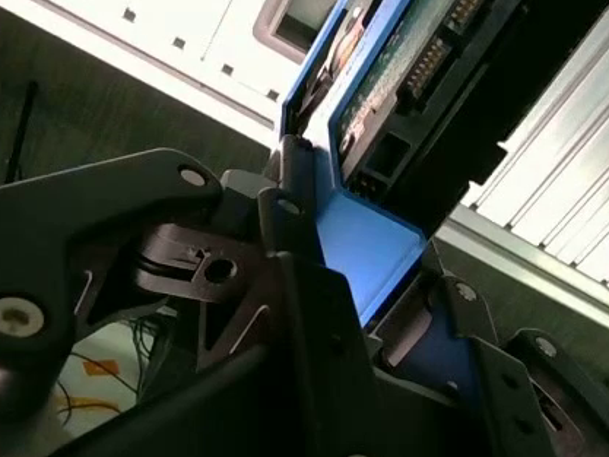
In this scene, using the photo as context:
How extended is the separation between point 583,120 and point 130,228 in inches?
18.05

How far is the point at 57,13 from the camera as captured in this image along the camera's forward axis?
1.388 feet

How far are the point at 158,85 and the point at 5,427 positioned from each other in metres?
0.411

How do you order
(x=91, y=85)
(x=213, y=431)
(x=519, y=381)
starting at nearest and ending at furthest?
(x=213, y=431) < (x=519, y=381) < (x=91, y=85)

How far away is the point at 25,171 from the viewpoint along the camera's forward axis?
4.534 ft

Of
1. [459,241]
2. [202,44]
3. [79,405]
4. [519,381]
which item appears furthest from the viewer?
[79,405]

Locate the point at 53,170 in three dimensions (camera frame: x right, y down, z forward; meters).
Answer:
(-0.601, -0.139, 1.381)

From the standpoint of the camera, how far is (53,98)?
129.3cm

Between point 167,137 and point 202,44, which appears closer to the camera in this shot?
point 202,44

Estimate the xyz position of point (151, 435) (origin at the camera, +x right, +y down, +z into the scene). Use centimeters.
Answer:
(-1.8, 2.4, 6.6)

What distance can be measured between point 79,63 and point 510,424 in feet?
4.375

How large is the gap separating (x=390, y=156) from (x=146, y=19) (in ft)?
1.165

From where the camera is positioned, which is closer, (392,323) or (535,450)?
(535,450)

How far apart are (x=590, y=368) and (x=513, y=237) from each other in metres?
1.422

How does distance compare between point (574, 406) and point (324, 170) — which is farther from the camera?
point (324, 170)

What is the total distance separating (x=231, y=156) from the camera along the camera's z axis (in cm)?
136.2

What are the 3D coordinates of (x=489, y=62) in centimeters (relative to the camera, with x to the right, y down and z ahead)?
(3.7, -3.3, 11.7)

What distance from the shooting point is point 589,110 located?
0.463m

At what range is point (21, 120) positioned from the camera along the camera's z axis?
1.269 metres

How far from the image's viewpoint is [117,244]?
95mm

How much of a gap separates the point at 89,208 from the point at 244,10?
36.9 centimetres

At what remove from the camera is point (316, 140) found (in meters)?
0.165

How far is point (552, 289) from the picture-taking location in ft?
1.803
